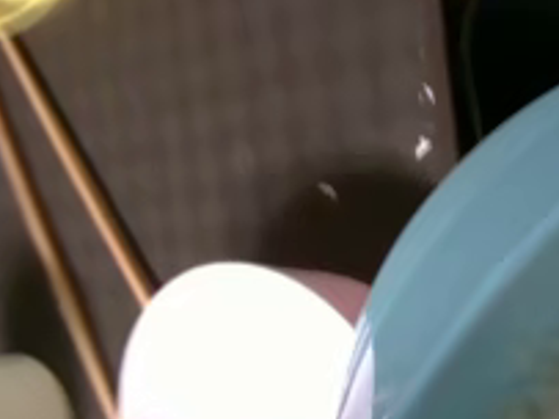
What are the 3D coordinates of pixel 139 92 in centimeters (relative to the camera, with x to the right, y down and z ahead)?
(-5.5, -4.6, 35.3)

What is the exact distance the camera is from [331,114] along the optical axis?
290mm

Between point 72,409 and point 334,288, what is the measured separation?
7.41 inches

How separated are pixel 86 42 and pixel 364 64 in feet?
0.47

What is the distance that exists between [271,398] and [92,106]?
0.15 meters

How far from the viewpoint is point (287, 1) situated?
0.979ft

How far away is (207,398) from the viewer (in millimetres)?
303

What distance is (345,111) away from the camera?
0.938ft

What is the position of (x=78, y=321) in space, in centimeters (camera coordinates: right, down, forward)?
(-8.6, 4.8, 39.1)

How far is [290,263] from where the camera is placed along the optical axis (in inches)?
12.14

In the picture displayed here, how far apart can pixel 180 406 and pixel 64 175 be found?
133mm

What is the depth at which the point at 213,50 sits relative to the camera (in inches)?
12.76

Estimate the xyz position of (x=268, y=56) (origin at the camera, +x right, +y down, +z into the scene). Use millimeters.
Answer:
(-3, -53, 307)

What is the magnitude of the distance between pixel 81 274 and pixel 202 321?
12.2 centimetres

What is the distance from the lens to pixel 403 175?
27.3 cm

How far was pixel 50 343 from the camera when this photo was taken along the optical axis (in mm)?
410

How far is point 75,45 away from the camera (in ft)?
1.24
